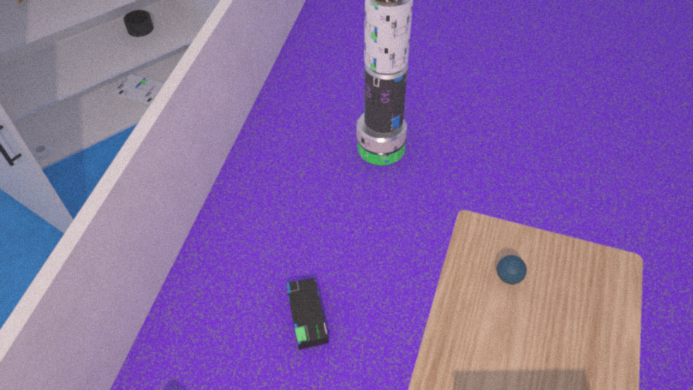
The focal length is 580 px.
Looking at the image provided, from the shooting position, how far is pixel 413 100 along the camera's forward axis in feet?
3.665

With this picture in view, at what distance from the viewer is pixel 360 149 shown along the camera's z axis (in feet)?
3.317

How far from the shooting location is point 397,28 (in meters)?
0.806

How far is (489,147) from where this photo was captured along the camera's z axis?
103.7 centimetres

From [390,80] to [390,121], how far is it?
0.085m

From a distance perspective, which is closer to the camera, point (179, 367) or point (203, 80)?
point (179, 367)

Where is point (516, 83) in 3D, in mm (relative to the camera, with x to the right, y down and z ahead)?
(334, -219, 1145)

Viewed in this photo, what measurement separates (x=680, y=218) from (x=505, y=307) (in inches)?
13.56

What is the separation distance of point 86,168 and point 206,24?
1237mm

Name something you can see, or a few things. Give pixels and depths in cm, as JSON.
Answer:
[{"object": "box", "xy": [307, 313], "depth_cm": 81.1}, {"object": "can", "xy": [384, 100], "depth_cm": 90.1}, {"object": "ball", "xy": [511, 269], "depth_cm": 83.0}]

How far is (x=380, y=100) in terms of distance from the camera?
90.2 cm

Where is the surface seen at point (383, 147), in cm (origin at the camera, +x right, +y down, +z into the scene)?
(6.1, -7.9, 96.6)

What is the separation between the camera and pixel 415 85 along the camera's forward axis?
1.146 meters

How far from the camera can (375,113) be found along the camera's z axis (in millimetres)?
928

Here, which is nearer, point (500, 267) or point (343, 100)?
point (500, 267)

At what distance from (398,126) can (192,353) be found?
47.2 cm

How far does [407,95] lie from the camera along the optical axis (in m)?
1.127

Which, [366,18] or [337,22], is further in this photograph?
[337,22]
